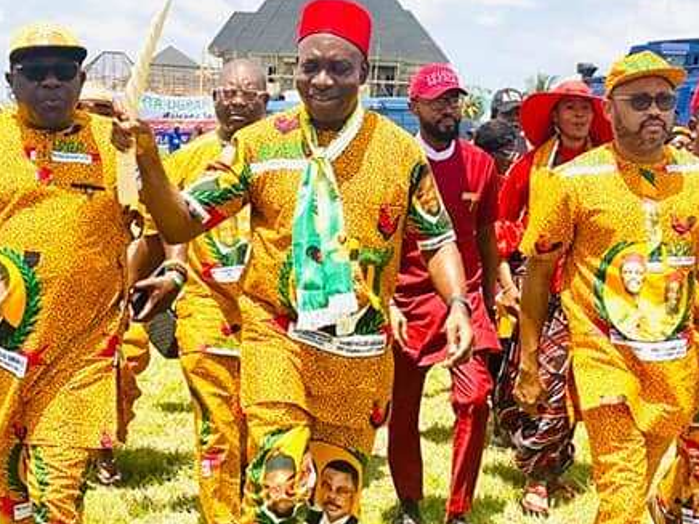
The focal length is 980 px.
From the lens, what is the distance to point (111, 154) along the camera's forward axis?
369 centimetres

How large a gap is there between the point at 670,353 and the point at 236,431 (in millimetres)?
2257

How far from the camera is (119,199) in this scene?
11.7 feet

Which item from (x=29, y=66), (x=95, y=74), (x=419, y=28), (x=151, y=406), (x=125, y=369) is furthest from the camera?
(x=419, y=28)

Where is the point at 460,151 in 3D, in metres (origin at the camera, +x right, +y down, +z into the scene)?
(0.59, -0.59, 5.12)

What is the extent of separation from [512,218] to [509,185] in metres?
0.19

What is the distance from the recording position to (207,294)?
196 inches

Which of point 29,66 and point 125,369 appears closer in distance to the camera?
point 29,66

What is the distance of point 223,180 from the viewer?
351 centimetres

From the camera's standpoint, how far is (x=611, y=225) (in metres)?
3.54

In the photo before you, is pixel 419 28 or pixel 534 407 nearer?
pixel 534 407

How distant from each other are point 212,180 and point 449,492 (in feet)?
8.74

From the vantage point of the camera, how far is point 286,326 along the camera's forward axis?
3.43 metres

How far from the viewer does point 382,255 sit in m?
3.53

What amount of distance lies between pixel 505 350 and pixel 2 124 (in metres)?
3.80

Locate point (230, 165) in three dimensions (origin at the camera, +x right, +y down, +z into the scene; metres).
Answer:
(-0.43, -0.35, 3.53)

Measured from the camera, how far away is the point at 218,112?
5374 mm

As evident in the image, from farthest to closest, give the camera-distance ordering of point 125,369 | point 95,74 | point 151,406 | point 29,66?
1. point 151,406
2. point 125,369
3. point 95,74
4. point 29,66

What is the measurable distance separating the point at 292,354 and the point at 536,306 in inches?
42.1

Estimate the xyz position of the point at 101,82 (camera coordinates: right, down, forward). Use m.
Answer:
(-0.98, -0.72, 3.89)

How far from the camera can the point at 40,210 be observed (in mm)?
3538

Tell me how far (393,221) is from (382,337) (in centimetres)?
42

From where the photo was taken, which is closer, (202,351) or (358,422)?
(358,422)
